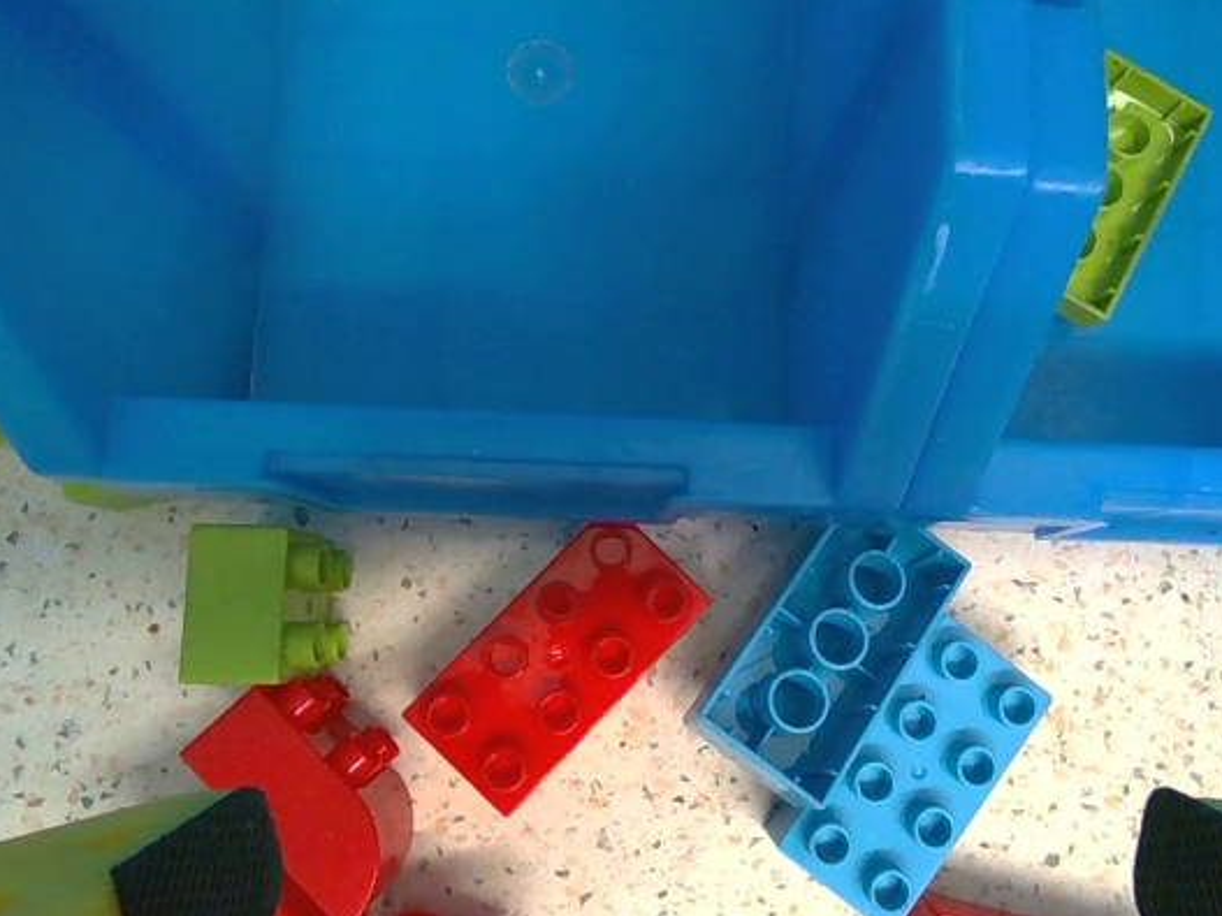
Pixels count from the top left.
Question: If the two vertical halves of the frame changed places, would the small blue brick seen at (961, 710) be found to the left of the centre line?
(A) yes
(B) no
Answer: A

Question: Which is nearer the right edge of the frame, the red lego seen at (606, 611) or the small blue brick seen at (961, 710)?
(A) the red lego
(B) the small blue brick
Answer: B

